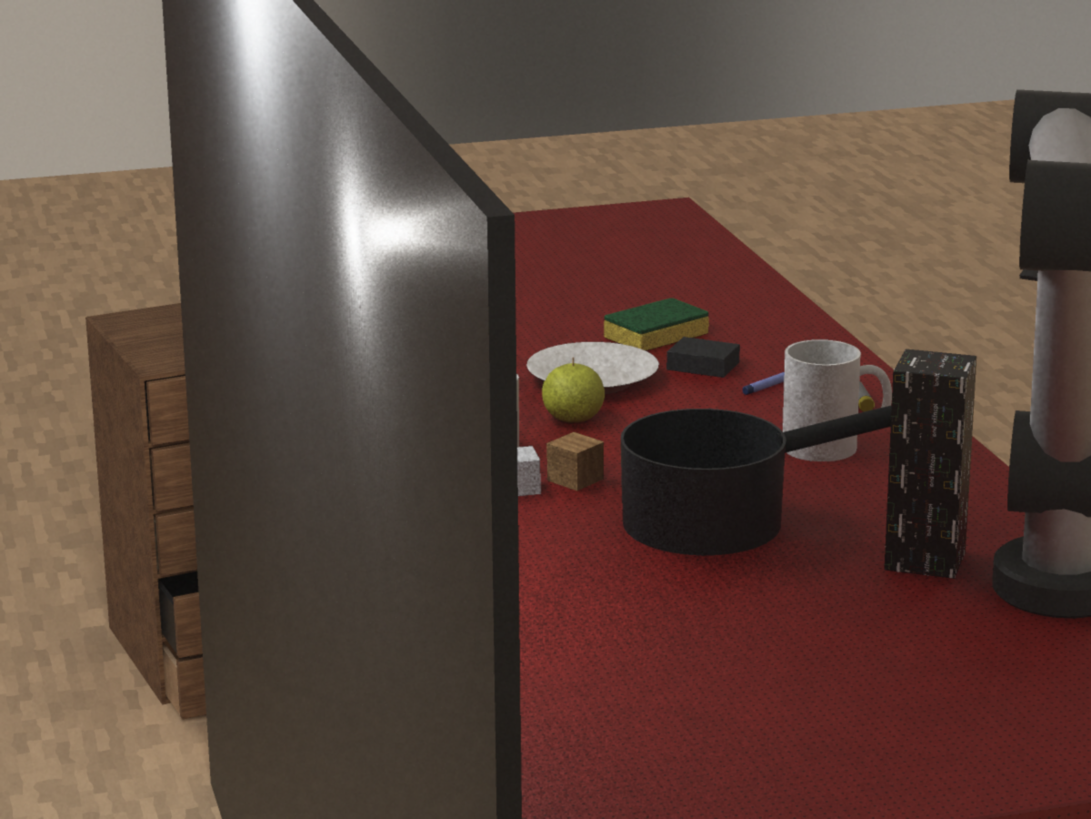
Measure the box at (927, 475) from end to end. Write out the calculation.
Real span ≈ 22.2 cm
Edge pixels: (922, 574), (935, 352)
Span in the image = √((935 − 922)² + (574 − 352)²) = 222 px
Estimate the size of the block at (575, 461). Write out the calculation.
Real span ≈ 6.6 cm
Edge pixels: (575, 432), (575, 490)
Span in the image = 490 − 432 = 58 px
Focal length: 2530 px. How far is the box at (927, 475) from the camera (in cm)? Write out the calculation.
Distance = focal length × real span / span in the image = 2530 × 22.2 / 222 = 253.0 cm
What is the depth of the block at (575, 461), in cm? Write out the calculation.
Distance = focal length × real span / span in the image = 2530 × 6.6 / 58 = 287.9 cm
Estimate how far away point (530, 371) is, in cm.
300.2
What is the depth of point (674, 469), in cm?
253.0
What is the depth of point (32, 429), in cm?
528.9
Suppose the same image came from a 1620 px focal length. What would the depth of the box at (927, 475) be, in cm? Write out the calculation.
Distance = focal length × real span / span in the image = 1620 × 22.2 / 222 = 162.0 cm
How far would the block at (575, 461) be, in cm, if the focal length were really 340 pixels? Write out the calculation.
Distance = focal length × real span / span in the image = 340 × 6.6 / 58 = 38.7 cm
